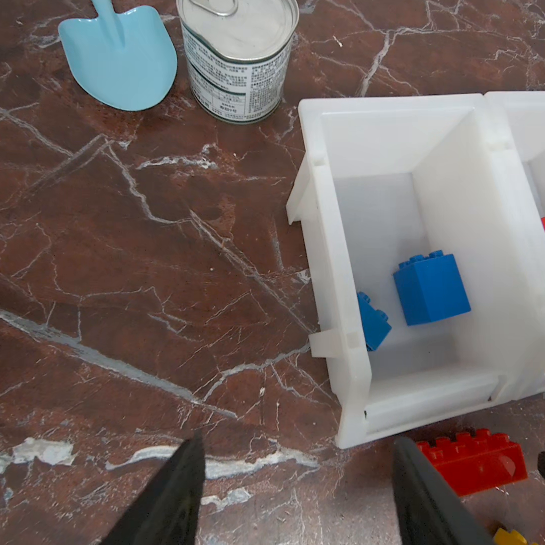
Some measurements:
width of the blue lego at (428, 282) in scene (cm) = 4.2
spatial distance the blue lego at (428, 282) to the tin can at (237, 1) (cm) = 21.2
